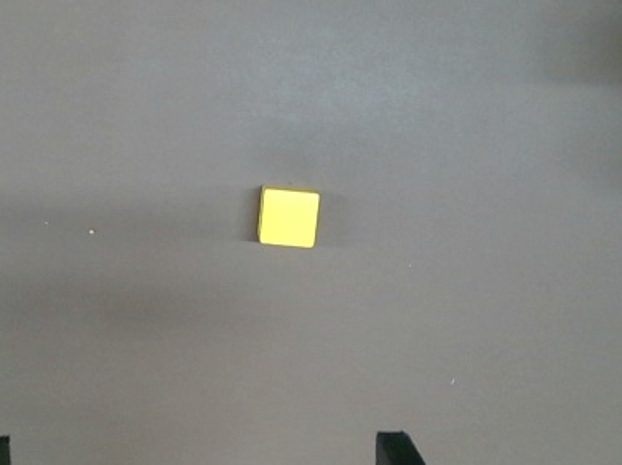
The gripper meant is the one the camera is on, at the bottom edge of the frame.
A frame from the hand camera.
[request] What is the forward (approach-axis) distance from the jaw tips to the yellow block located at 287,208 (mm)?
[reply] 394
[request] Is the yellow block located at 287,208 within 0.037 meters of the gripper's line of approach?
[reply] Nope
